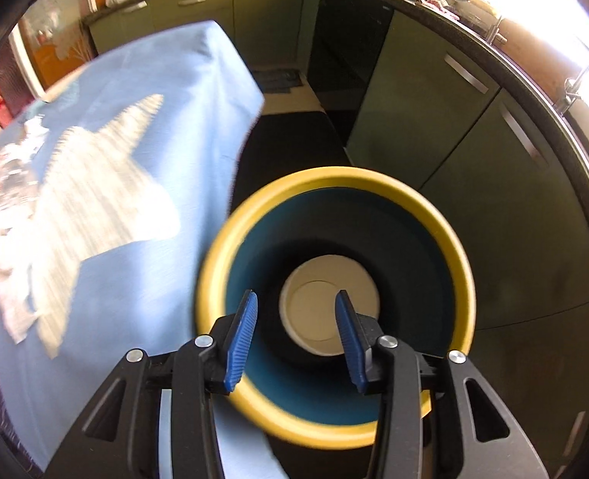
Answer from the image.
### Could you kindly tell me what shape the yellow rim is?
Round, like a ring

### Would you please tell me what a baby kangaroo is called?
A joey

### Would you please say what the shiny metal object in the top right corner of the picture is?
It is a kitchen tap.

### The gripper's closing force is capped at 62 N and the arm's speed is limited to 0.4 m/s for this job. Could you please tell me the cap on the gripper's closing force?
62 N

### how far the white paper cup at (328, 305) from the surface at (448, 158)
Approx. 0.45 metres

### For this image, determine the depth of the white paper cup at (328, 305).
Approx. 0.29 metres

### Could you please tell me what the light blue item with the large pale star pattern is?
It is a cloth covering a table.

